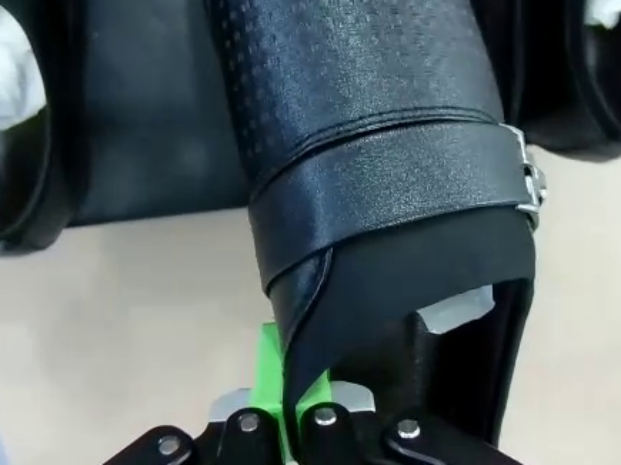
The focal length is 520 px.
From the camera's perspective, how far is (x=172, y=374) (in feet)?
1.17

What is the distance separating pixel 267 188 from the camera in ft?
0.41

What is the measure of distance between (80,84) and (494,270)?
0.735ft

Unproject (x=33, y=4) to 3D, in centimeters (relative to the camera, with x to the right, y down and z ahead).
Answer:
(-10.4, -8.6, 16.3)

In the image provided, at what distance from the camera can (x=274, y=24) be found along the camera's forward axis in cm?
12.3

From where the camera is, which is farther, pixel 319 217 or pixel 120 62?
pixel 120 62

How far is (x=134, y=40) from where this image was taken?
0.25m

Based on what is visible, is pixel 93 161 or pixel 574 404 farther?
pixel 574 404

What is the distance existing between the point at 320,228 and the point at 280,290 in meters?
0.02

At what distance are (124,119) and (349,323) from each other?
8.04 inches

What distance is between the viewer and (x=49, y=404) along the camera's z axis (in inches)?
13.42

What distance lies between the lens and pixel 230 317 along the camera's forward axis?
14.20 inches

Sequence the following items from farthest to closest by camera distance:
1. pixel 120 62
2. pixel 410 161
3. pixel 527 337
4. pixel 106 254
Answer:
pixel 527 337
pixel 106 254
pixel 120 62
pixel 410 161

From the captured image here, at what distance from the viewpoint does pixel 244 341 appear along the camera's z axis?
36.3 centimetres

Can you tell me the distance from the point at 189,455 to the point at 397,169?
75 millimetres

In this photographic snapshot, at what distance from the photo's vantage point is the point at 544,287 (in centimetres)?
40.7

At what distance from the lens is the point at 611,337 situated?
1.401 feet

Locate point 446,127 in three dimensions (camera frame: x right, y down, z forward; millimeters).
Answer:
(32, -24, 116)

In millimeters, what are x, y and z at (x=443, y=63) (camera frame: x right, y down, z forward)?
(33, -41, 120)

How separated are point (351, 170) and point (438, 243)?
0.03 metres

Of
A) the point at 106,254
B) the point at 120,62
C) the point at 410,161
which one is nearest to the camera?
the point at 410,161

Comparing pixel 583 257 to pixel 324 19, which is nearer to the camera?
pixel 324 19

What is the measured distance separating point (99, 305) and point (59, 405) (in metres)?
0.09
